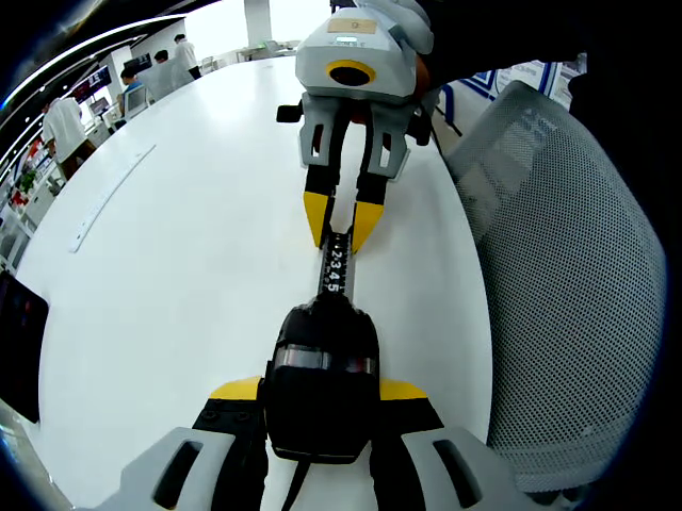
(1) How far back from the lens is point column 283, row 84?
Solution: Relative to the camera, point column 283, row 84 sits at a depth of 20.4 inches.
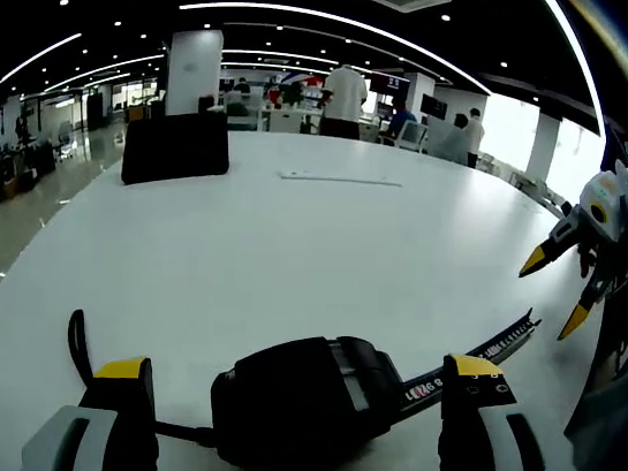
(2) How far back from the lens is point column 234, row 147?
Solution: Relative to the camera, point column 234, row 147 sits at a depth of 25.9 inches.
